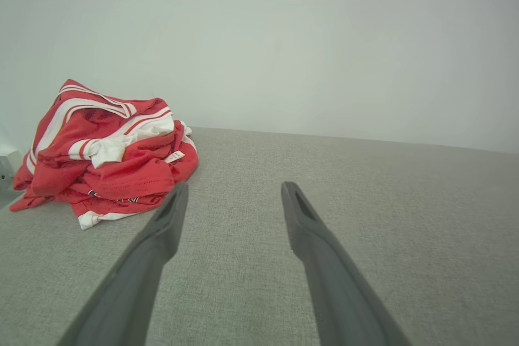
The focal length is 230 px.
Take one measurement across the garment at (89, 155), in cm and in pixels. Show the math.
Actual size: about 19.2 cm
Opposite edges: (33, 141), (184, 180)
Size in the image = sqrt((184 - 33)^2 + (180 - 141)^2) = 156 px
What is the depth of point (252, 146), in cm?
38.2
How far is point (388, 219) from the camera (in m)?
0.238
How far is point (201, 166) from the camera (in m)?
0.325
